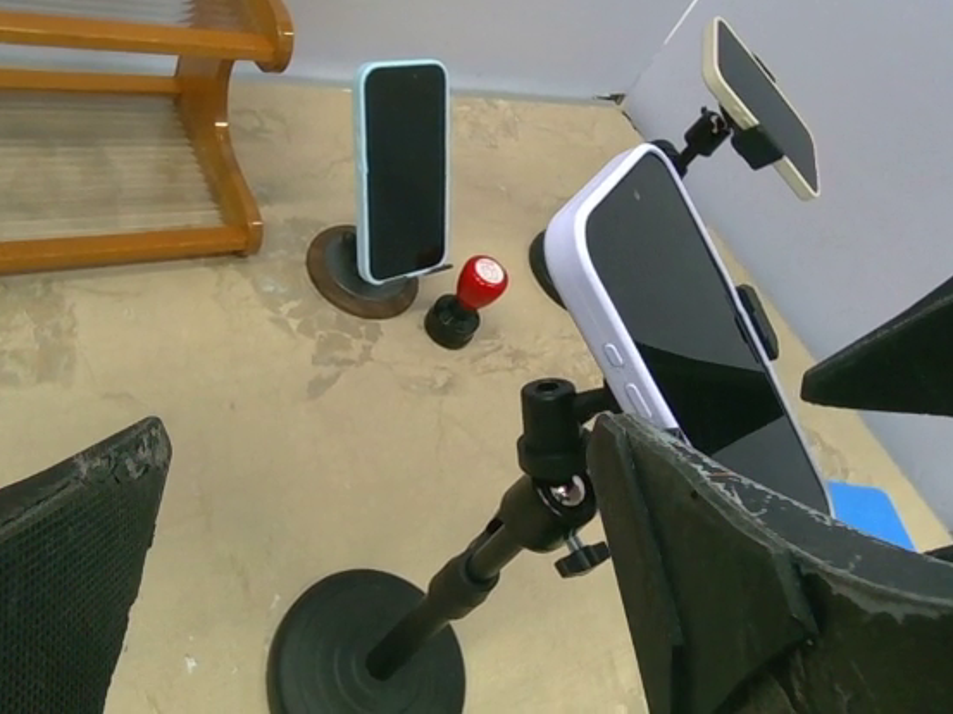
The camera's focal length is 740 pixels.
Should the phone located at x=398, y=85 go down or up in the frame in order to reach the stand located at x=369, y=300? down
If I jog the gripper right, will it be heading away from the stand located at x=369, y=300? Yes.
Which way does the phone located at x=398, y=85 have to go in the picture to reach the red knob located at x=485, y=278? Up or down? down
Which lateral side of the red knob located at x=485, y=278, as seen in the photo, are the fingertips on? left
